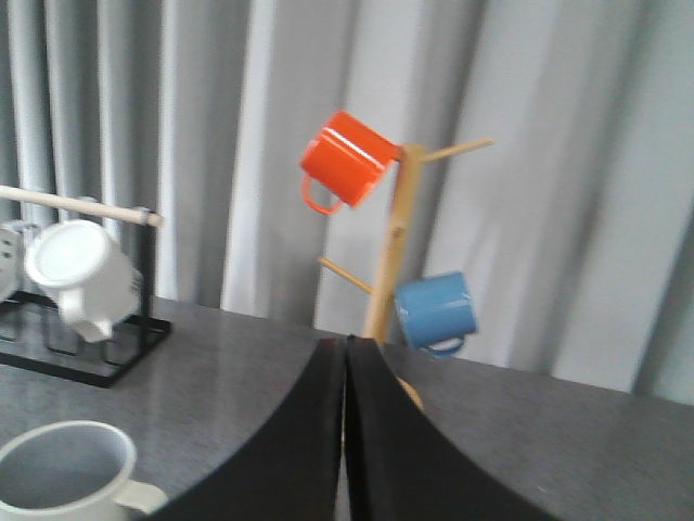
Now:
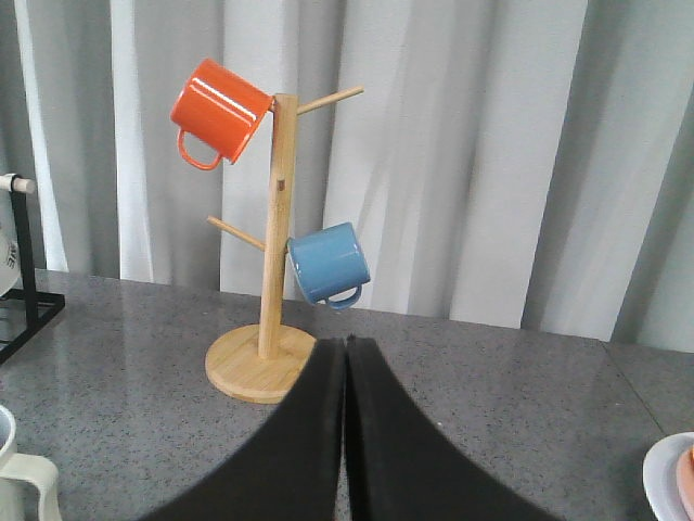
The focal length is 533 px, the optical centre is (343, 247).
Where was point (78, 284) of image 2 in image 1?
[185, 313]
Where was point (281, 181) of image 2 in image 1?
[397, 228]
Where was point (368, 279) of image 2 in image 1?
[473, 330]
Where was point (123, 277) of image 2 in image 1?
[225, 308]
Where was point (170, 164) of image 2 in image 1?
[281, 203]
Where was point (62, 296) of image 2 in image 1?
[169, 324]
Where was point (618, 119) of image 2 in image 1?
out of view
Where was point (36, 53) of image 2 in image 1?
[171, 97]
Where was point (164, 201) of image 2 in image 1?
[272, 238]
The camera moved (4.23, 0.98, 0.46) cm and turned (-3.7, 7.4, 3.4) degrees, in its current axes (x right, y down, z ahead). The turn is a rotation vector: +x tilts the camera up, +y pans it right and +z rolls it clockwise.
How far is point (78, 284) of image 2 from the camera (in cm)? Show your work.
Match in image 1: (185, 313)
Lens distortion: small
Corrected for the turn = (185, 313) rotated by (3.7, -7.4, -3.4) degrees = (111, 292)
Disparity in x = 111 - 78 = 33 px
Pixels from centre = 111 - 343 = -232 px
Depth = (focal length * move right - pixels from centre * move ahead) / disparity = (533 * 4.23 - (-232) * 0.46) / 33 = (2254.59 - (-106.72)) / 33 = 2361.31 / 33 = 71.6 cm
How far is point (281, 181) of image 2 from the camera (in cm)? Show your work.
Match in image 1: (397, 228)
Lens distortion: small
Corrected for the turn = (397, 228) rotated by (3.7, -7.4, -3.4) degrees = (326, 192)
Disparity in x = 326 - 281 = 45 px
Pixels from centre = 326 - 343 = -17 px
Depth = (focal length * move right - pixels from centre * move ahead) / disparity = (533 * 4.23 - (-17) * 0.46) / 45 = (2254.59 - (-7.82)) / 45 = 2262.41 / 45 = 50.3 cm
